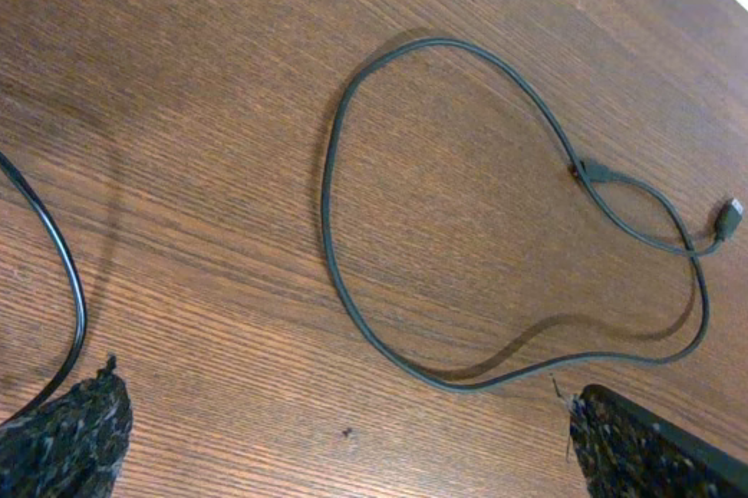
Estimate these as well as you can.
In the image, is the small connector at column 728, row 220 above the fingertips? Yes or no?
Yes.
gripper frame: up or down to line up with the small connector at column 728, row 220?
Down.
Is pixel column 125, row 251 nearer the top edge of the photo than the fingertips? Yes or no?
Yes.
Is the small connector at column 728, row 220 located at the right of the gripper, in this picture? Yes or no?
yes
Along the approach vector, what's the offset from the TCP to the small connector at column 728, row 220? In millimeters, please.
Approx. 263mm.
